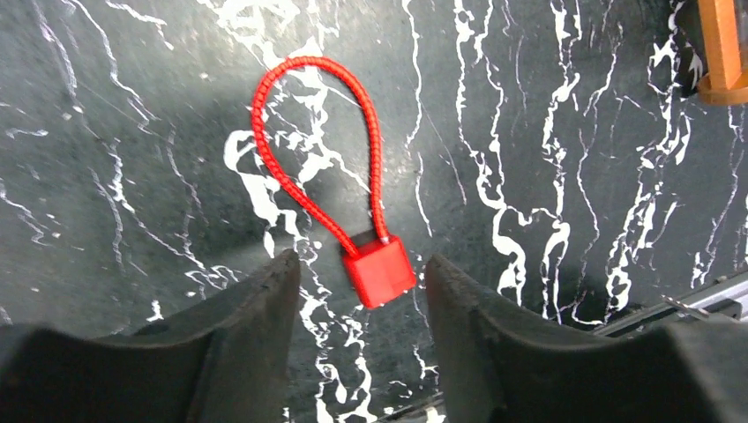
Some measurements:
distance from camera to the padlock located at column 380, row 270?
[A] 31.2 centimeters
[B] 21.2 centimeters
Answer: [B]
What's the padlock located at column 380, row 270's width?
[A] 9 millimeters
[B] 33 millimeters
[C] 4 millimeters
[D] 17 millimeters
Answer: [B]
